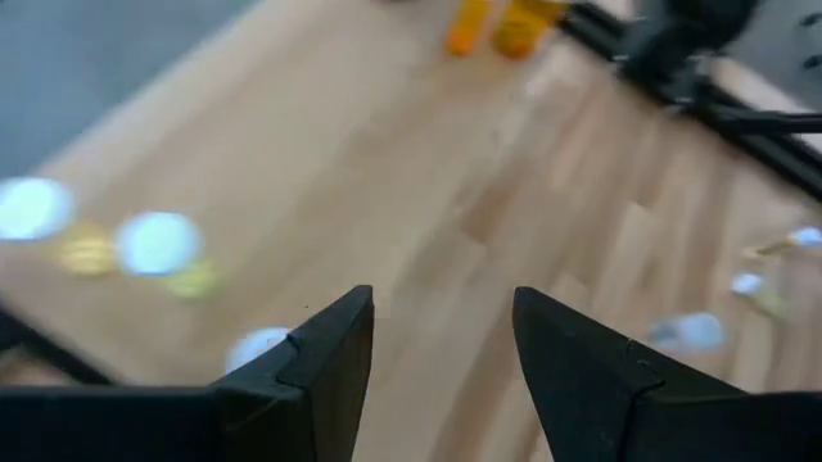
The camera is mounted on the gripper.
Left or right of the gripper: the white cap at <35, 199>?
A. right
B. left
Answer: B. left
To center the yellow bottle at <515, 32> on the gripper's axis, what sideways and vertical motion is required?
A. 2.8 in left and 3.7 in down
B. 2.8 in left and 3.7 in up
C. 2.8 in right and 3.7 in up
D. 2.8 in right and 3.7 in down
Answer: C. 2.8 in right and 3.7 in up
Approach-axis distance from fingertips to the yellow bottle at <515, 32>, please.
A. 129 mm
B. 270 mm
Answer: B. 270 mm
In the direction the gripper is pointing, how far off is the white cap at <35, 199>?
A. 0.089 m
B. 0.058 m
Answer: B. 0.058 m
